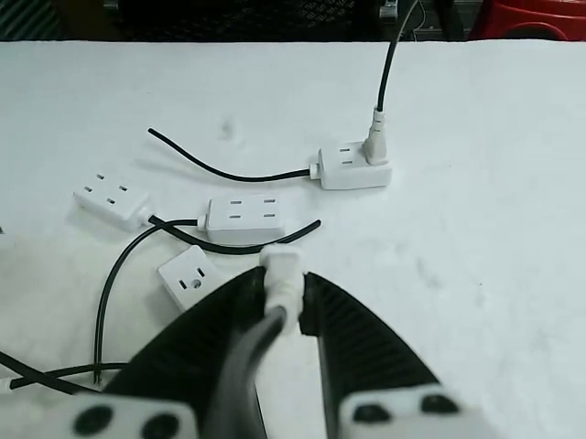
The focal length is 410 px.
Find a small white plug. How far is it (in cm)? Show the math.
Location: (375, 144)
Endpoints: (372, 120), (376, 165)
Size in the image = sqrt((376 - 372)**2 + (165 - 120)**2) = 45 px
Real size ~ 3.1 cm
Distance from the camera = focal length * real size / size in the image = 410 * 3.1 / 45 = 28.2 cm
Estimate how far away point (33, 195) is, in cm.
31.3
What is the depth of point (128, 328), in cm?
24.4
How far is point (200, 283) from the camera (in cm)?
24.0
